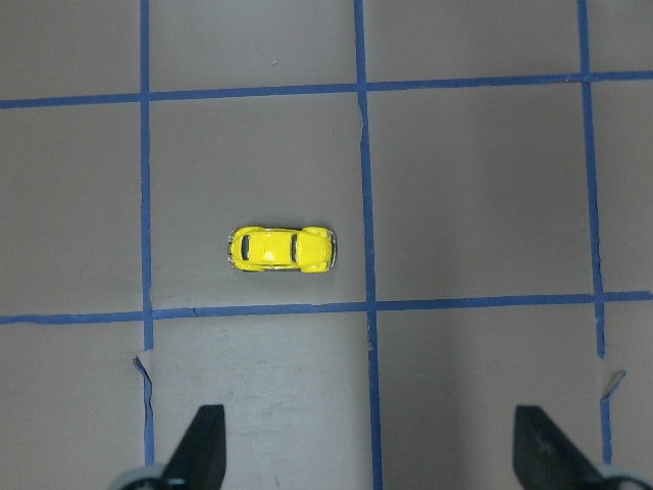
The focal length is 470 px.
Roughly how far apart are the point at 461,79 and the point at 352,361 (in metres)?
0.330

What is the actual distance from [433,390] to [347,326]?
113 mm

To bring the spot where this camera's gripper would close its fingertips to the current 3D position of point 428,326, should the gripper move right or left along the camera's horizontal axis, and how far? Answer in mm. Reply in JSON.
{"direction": "right", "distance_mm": 93}

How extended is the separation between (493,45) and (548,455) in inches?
19.65

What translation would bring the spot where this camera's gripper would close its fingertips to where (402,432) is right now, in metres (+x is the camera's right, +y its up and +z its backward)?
(0.065, -0.139, -0.341)

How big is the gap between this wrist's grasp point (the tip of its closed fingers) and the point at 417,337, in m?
0.358

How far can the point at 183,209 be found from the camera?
51.8cm

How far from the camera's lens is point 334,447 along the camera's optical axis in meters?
0.502

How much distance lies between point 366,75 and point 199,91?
7.30 inches

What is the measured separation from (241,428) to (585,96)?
1.694 feet

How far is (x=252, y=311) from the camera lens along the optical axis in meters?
0.511

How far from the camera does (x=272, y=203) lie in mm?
517

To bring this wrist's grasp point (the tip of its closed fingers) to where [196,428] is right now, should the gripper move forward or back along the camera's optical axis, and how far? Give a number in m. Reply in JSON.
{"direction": "back", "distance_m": 0.031}

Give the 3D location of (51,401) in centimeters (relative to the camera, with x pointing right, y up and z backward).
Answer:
(-30.0, -16.7, -51.0)

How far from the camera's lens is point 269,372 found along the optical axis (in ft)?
1.666

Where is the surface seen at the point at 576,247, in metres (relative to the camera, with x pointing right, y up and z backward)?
(0.265, -0.001, -0.507)

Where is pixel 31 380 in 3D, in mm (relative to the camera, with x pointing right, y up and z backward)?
(-324, -145, -512)

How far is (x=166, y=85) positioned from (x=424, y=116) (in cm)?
28.7

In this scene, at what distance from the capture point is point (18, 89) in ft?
1.730

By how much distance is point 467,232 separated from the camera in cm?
51.0

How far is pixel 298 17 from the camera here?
20.68 inches

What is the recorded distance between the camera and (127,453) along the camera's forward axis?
50.6 centimetres
